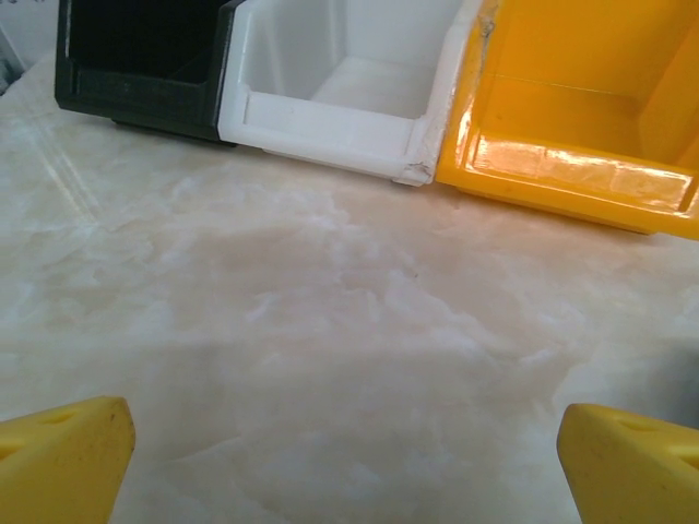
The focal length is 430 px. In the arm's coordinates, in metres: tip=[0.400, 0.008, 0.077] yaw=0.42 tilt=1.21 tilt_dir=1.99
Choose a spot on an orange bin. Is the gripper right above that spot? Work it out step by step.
Orange bin: at (567, 175)
Going straight down, the gripper lands at: (346, 503)
Gap right in the picture ≈ 0.101 m
Gap up in the picture ≈ 0.123 m
Picture right, in the arm's axes = (cos(yaw), sin(yaw)) = (cos(0.42), sin(0.42)) = (0.913, 0.408)
Picture up, in the arm's axes = (-sin(yaw), cos(yaw)) = (-0.408, 0.913)
Move = gap right * picture right + gap up * picture up = 0.101 * (0.913, 0.408) + 0.123 * (-0.408, 0.913) = (0.042, 0.154) m
New position = tip + move = (0.400, 0.008) + (0.042, 0.154) = (0.442, 0.162) m
Distance to move = sqrt(0.042^2 + 0.154^2) = 0.160 m
Lined up (within 0.02 m)? 0.160 >= 0.02, so no
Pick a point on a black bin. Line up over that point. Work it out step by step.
Black bin: at (131, 82)
Going straight down, the gripper lands at: (346, 503)
Gap right in the picture ≈ -0.127 m
Gap up in the picture ≈ 0.212 m
Picture right, in the arm's axes = (cos(yaw), sin(yaw)) = (cos(0.42), sin(0.42)) = (0.913, 0.408)
Picture up, in the arm's axes = (-sin(yaw), cos(yaw)) = (-0.408, 0.913)
Move = gap right * picture right + gap up * picture up = -0.127 * (0.913, 0.408) + 0.212 * (-0.408, 0.913) = (-0.202, 0.142) m
New position = tip + move = (0.400, 0.008) + (-0.202, 0.142) = (0.198, 0.150) m
Distance to move = sqrt((-0.202)^2 + 0.142^2) = 0.247 m
Lined up to begin with (within 0.02 m)? 0.247 >= 0.02, so no
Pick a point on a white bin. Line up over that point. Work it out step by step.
White bin: at (328, 121)
Going straight down, the gripper lands at: (346, 503)
Gap right in the picture ≈ -0.009 m
Gap up in the picture ≈ 0.166 m
Picture right, in the arm's axes = (cos(yaw), sin(yaw)) = (cos(0.42), sin(0.42)) = (0.913, 0.408)
Picture up, in the arm's axes = (-sin(yaw), cos(yaw)) = (-0.408, 0.913)
Move = gap right * picture right + gap up * picture up = -0.009 * (0.913, 0.408) + 0.166 * (-0.408, 0.913) = (-0.076, 0.148) m
New position = tip + move = (0.400, 0.008) + (-0.076, 0.148) = (0.324, 0.156) m
Distance to move = sqrt((-0.076)^2 + 0.148^2) = 0.166 m
Lined up to begin with (within 0.02 m)? 0.166 >= 0.02, so no
